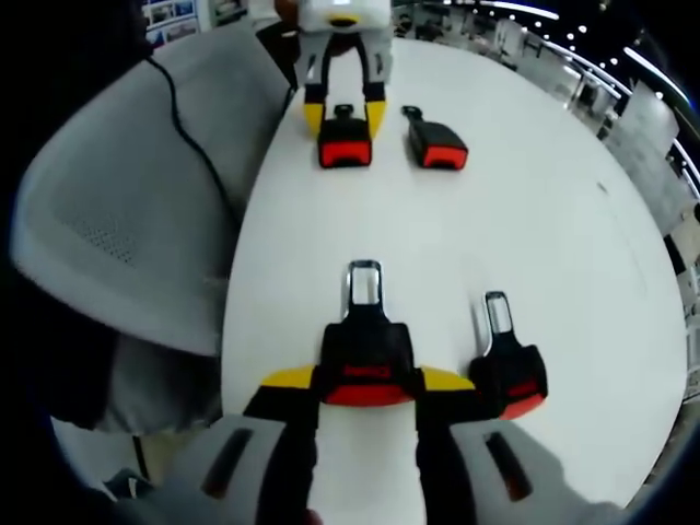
1. please estimate depth for point (x=377, y=234)
[A] 0.174 m
[B] 0.082 m
A
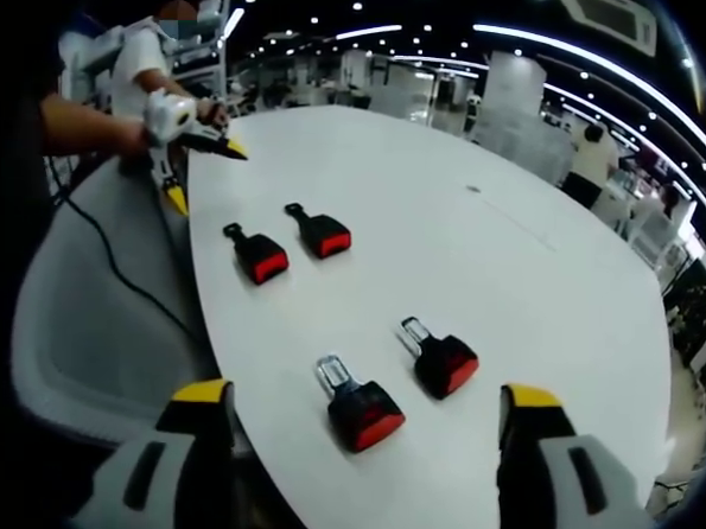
2. please estimate depth for point (x=511, y=93)
[A] 0.952 m
[B] 1.651 m
[C] 2.861 m
C
